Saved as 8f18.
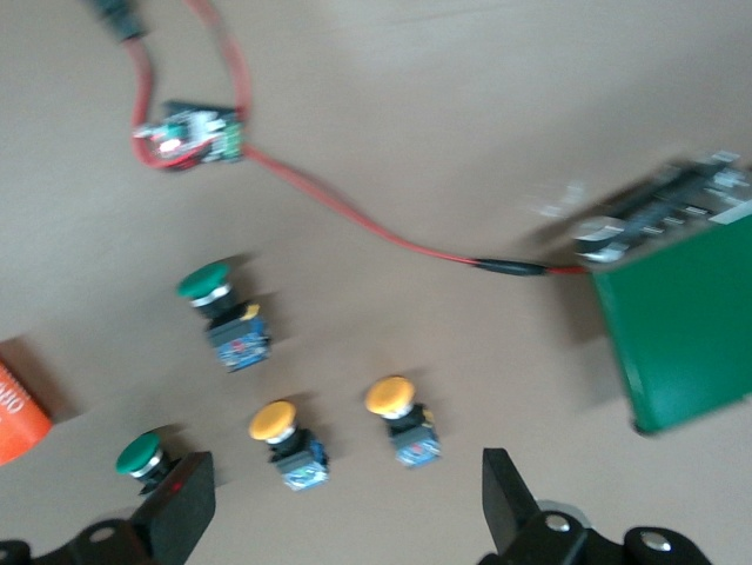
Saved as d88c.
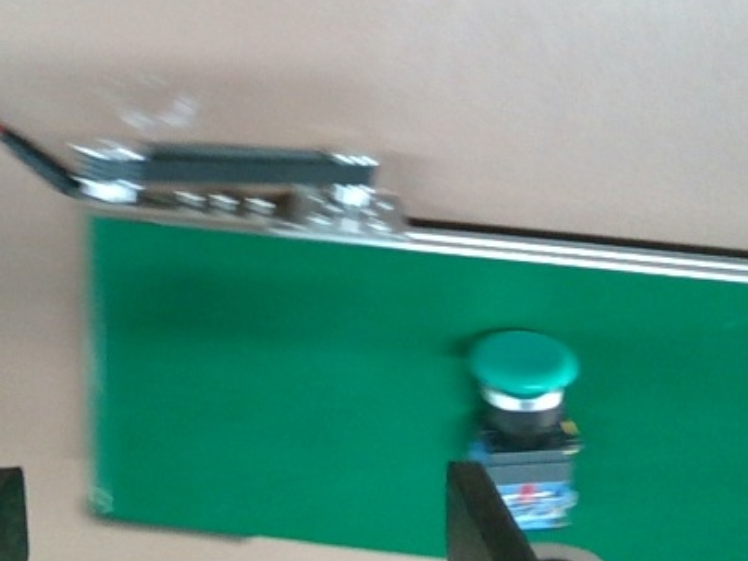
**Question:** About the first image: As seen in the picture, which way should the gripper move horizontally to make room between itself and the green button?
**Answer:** right

